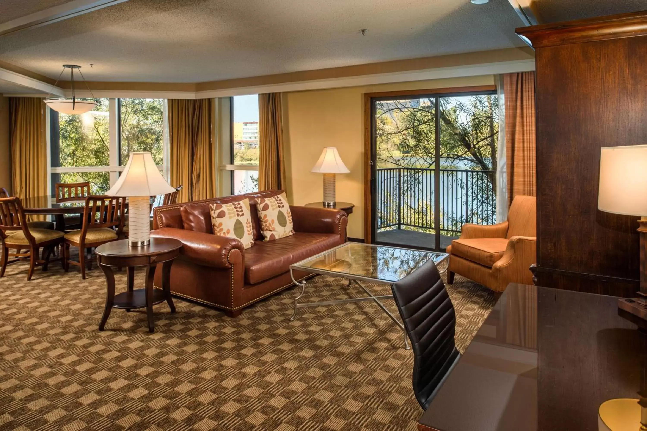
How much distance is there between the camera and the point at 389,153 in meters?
6.18

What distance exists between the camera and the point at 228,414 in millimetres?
2289

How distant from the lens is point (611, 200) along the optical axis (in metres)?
1.88

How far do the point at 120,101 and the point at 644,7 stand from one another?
7.08 meters

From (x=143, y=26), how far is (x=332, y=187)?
2.80m

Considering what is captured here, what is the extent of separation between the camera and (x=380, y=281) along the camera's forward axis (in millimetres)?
3006

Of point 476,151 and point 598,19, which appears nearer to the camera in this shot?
point 598,19

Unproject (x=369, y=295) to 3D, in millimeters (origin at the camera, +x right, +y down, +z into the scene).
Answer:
(369, 648, 3781)

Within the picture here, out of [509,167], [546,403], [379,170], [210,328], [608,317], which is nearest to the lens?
[546,403]

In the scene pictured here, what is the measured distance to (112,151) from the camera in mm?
7617

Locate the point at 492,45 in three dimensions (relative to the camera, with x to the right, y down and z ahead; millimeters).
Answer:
(1778, -1788, 4918)

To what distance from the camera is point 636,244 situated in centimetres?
232

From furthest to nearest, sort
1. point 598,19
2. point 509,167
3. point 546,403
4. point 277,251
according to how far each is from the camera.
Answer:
point 509,167, point 277,251, point 598,19, point 546,403

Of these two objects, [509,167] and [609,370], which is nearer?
[609,370]

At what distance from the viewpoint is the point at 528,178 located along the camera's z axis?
5.11 m

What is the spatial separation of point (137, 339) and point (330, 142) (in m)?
4.07

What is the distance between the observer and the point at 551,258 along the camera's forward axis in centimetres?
254

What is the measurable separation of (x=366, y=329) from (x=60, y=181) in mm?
6409

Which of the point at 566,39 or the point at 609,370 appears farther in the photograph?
the point at 566,39

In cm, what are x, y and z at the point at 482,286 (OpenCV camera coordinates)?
(153, 69, 450)

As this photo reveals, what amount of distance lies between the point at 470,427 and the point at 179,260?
3294 mm

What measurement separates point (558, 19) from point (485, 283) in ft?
7.10

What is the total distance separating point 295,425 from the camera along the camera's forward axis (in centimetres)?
220
